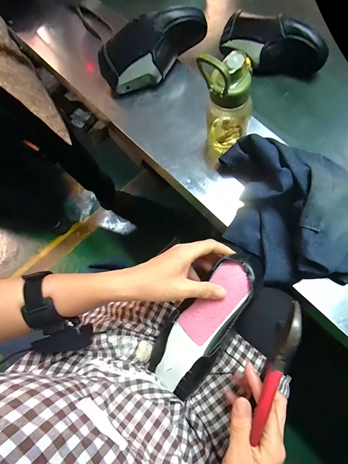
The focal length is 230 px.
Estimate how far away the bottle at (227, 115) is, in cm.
43.7
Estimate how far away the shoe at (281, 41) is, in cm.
59.5
